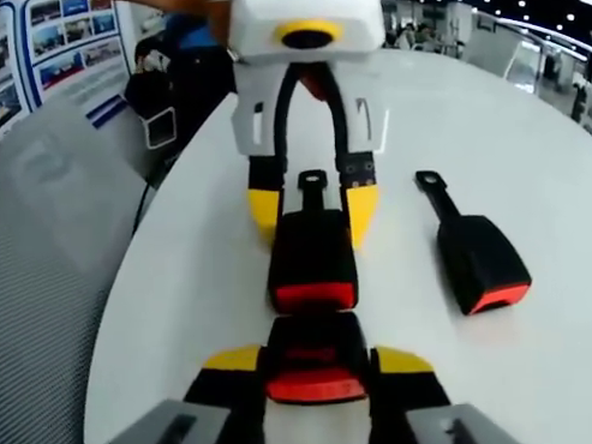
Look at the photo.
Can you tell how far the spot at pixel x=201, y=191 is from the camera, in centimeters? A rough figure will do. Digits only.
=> 26
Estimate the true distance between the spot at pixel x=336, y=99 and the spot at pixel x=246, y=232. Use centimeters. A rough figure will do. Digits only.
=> 13
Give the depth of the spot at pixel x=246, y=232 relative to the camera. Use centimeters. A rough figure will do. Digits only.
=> 21
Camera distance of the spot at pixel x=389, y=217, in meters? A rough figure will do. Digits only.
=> 0.20
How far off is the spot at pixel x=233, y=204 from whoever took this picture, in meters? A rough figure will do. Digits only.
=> 0.24
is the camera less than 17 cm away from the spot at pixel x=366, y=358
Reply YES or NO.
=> YES
